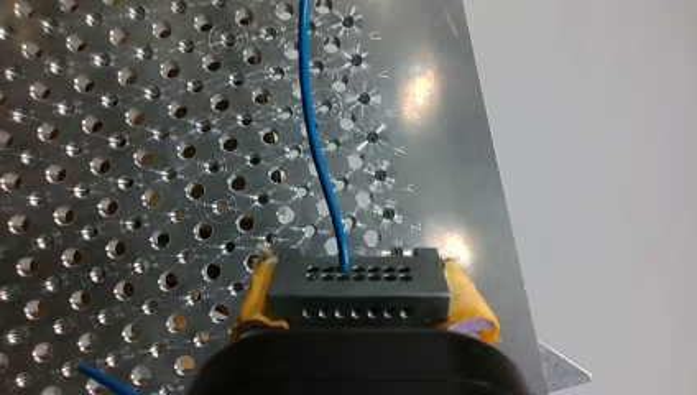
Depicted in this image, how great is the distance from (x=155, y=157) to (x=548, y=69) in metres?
0.21

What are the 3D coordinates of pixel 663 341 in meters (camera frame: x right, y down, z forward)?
(0.174, 0.072, 0.275)

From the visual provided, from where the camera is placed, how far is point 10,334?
22.5cm

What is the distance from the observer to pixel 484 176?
0.837 feet

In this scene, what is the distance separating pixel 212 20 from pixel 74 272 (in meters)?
0.14

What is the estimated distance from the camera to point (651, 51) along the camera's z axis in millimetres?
278

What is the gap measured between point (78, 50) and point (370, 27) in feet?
0.47

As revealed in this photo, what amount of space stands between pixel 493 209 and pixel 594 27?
120 millimetres

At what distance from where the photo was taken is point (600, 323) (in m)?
0.27

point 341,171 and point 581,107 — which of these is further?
point 581,107

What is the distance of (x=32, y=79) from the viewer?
23.2 cm

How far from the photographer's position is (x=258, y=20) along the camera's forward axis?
0.808 ft

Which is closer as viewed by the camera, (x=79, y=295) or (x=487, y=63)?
(x=79, y=295)

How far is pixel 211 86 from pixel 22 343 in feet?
0.48

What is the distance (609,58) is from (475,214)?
0.390 ft

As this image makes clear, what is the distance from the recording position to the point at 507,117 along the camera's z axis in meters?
0.27

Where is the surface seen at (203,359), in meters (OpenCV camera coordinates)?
(-0.070, 0.070, 0.234)

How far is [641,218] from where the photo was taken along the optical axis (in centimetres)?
27.5

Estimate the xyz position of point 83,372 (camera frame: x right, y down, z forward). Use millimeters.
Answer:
(-121, 73, 226)

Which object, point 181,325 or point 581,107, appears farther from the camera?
point 581,107

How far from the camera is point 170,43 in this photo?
24.0 cm
